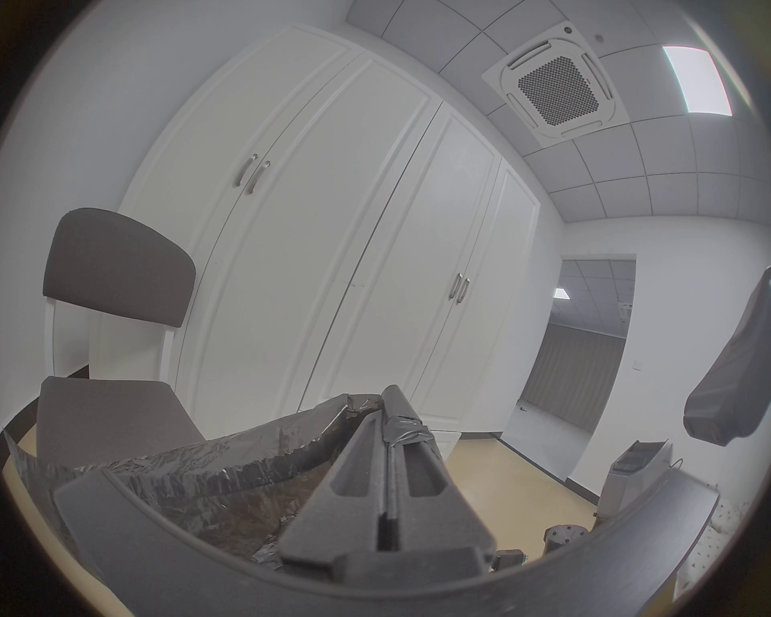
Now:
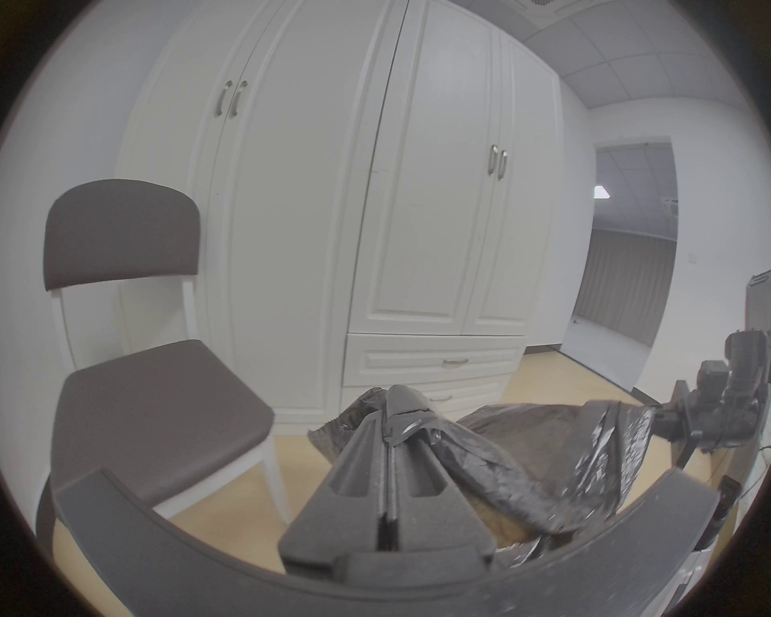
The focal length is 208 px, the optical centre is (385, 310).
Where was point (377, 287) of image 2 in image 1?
[332, 379]
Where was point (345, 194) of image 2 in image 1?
[323, 299]
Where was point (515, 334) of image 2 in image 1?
[447, 430]
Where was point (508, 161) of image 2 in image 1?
[469, 288]
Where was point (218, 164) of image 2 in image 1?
[224, 236]
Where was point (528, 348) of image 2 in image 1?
[466, 436]
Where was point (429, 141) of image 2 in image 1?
[405, 265]
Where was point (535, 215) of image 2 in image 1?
[483, 333]
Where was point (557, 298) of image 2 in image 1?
[502, 391]
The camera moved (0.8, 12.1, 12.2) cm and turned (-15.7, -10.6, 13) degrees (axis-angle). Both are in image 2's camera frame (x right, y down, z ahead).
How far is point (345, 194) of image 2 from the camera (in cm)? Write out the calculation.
Same point in image 1: (323, 299)
Lens distortion: too large to triangulate
Estimated depth ~ 47.4 cm
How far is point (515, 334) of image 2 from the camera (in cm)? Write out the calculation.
Same point in image 1: (447, 430)
Lens distortion: too large to triangulate
Estimated depth ~ 80.7 cm
